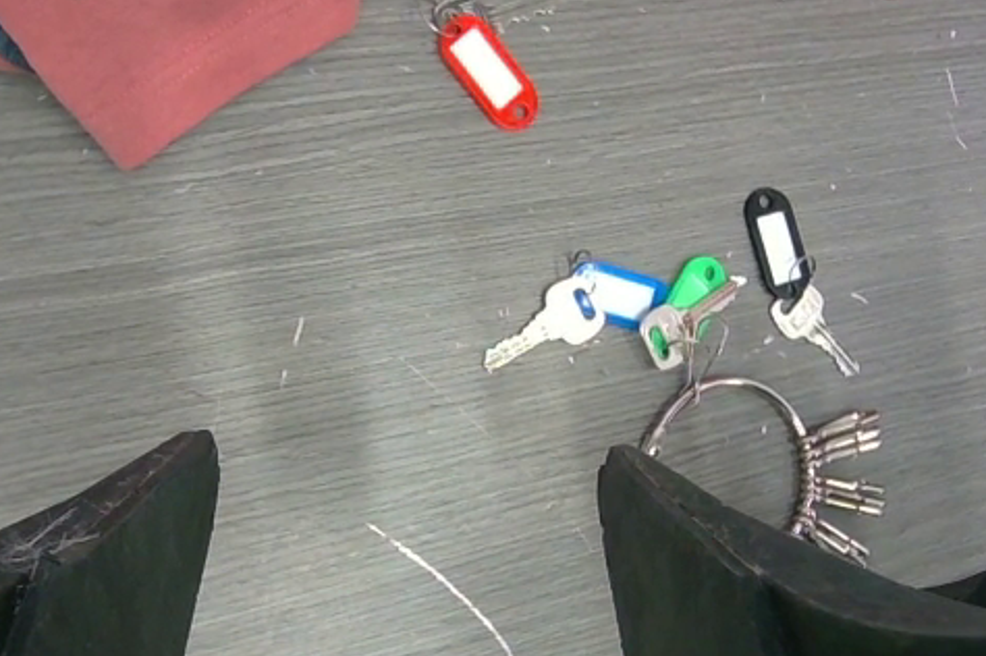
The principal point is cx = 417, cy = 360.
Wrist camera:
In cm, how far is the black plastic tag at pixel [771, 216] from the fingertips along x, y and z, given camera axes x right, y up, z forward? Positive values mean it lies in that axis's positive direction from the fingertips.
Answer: (15.2, 7.8, 19.5)
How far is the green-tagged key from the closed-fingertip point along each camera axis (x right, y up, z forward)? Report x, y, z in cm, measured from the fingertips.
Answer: (11.8, 5.1, 18.5)
